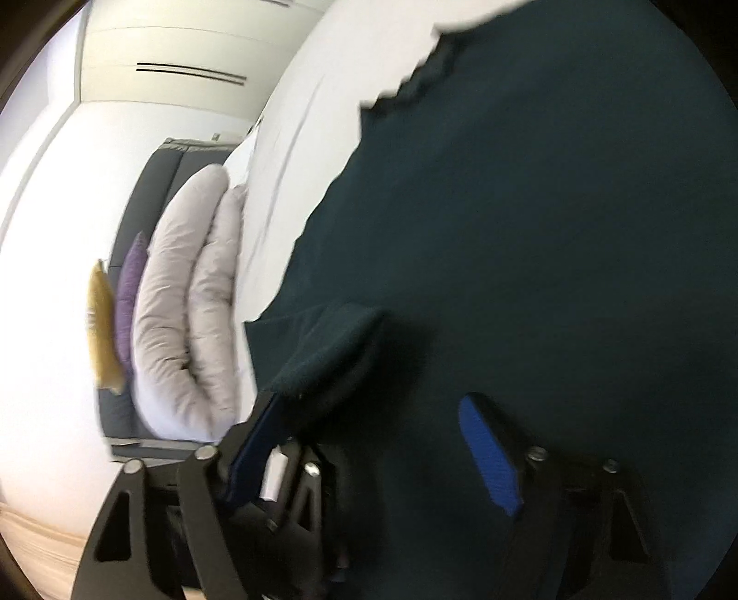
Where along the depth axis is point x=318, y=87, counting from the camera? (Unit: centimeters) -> 39.7 centimetres
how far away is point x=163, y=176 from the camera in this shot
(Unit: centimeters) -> 129.1 centimetres
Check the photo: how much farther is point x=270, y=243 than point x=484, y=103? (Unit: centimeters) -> 36.6 centimetres
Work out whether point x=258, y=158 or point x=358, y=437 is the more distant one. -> point x=258, y=158
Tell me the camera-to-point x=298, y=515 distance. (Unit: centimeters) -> 14.2 centimetres
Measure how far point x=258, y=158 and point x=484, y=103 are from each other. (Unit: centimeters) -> 91.9 centimetres
